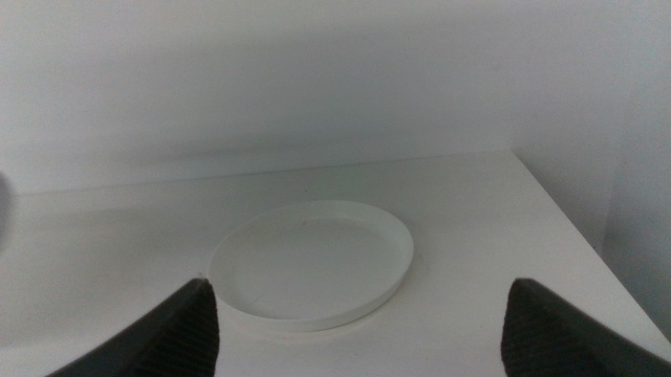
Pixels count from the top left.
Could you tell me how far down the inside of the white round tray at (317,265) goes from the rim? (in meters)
0.016
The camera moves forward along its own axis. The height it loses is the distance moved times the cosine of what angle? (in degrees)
64
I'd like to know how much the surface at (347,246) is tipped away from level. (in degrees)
1
